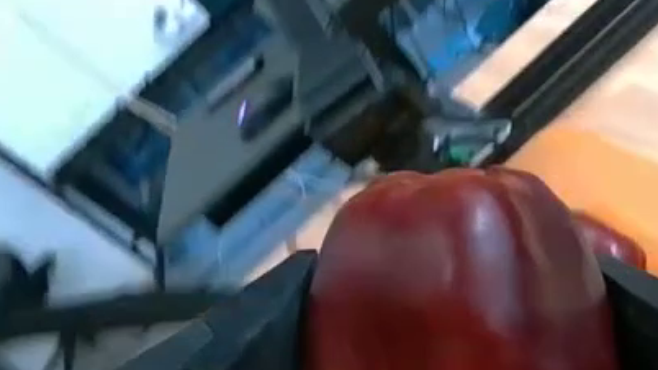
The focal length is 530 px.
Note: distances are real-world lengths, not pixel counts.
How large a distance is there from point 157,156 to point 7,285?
40.50 inches

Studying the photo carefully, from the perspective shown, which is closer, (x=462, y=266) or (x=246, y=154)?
(x=462, y=266)

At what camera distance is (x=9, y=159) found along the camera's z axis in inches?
121.99

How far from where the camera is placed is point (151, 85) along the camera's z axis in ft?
10.315

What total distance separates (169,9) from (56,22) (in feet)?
1.798

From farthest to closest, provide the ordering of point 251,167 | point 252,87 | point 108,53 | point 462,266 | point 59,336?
point 108,53, point 252,87, point 251,167, point 59,336, point 462,266

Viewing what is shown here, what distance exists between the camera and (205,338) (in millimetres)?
73

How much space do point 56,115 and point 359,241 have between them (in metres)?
3.344

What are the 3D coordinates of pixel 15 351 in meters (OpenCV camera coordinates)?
(-0.235, 0.127, 0.446)

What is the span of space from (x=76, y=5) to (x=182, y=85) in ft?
2.079

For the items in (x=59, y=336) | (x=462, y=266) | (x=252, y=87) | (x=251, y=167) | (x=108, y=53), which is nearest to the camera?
(x=462, y=266)

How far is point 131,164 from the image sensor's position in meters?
3.312

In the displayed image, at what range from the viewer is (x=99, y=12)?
3.002 metres

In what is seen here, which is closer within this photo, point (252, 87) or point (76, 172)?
point (252, 87)

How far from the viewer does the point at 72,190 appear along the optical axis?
3.263m

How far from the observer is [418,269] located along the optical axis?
78 mm

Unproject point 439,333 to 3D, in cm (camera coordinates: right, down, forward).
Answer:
(1.6, 2.1, 7.5)

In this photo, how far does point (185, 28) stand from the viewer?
10.203ft

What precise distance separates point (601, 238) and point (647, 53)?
24.9 cm

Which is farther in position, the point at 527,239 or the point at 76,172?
the point at 76,172

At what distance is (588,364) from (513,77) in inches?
19.16

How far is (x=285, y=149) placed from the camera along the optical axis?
0.758 m

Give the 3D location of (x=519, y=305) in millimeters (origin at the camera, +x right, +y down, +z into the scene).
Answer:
(27, 17, 73)
